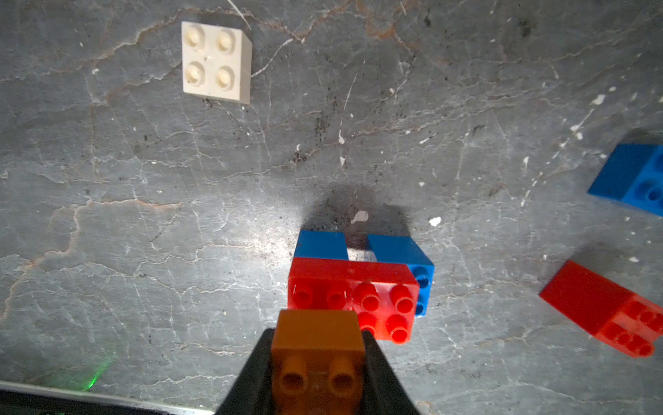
**Question:** I'd like to know which is nearer the camera: the long red brick @ (353, 298) or the brown brick @ (317, 356). Answer in a sentence.
**Answer:** The closer one is the brown brick.

**Question:** I'd like to know which is nearer the camera: the spot at (438, 142) or the spot at (316, 313). Answer in a sentence.
**Answer:** The closer one is the spot at (316, 313).

**Question:** I'd like to know which is nearer the camera: the spot at (415, 218) or the spot at (428, 348). Answer in a sentence.
**Answer:** The closer one is the spot at (415, 218).

**Question:** I'd like to know which is nearer the camera: the spot at (59, 366) or the spot at (250, 272). Answer in a sentence.
**Answer:** The closer one is the spot at (250, 272).

**Question:** distance from the long red brick @ (353, 298) to the spot at (220, 209) (centimeters)? Tell me briefly.
**Answer:** Approximately 10.8 cm.

**Question:** At what distance from the camera does the spot at (220, 209) appear (centimeters)? Tell me briefly.
**Answer:** Estimated at 16.5 cm.

